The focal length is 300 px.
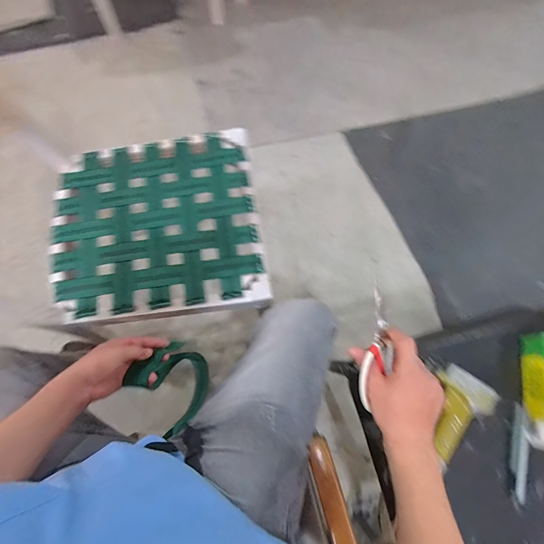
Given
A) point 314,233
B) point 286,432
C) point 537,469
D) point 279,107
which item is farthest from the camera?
point 279,107

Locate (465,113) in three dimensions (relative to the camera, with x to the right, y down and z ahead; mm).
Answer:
(936, -766, 1448)

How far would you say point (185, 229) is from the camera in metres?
0.68

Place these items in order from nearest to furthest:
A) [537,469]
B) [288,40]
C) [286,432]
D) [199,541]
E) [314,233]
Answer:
[199,541], [286,432], [537,469], [314,233], [288,40]

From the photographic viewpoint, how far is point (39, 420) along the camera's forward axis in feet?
1.38

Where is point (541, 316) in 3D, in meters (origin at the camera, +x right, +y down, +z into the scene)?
(0.555, 0.091, 0.616)

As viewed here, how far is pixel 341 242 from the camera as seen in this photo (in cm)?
115.7

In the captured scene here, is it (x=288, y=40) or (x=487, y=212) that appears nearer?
(x=487, y=212)

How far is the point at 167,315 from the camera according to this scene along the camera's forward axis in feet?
2.09

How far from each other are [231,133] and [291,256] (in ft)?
1.59

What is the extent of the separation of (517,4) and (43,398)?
7.789ft

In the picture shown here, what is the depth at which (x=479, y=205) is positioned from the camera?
4.105 ft

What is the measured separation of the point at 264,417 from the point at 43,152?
1.42 meters

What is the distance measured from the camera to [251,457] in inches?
15.74

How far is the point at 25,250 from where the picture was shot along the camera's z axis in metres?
1.15

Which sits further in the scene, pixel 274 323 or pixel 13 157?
pixel 13 157

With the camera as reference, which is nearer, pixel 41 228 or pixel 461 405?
pixel 461 405

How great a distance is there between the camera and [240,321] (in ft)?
3.38

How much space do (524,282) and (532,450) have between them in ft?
2.42

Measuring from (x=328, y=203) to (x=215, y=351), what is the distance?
712 millimetres

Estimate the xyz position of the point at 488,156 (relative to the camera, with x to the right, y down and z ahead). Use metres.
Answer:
(0.968, -0.516, 1.342)

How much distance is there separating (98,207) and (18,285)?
29.39 inches

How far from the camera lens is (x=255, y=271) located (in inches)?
25.52
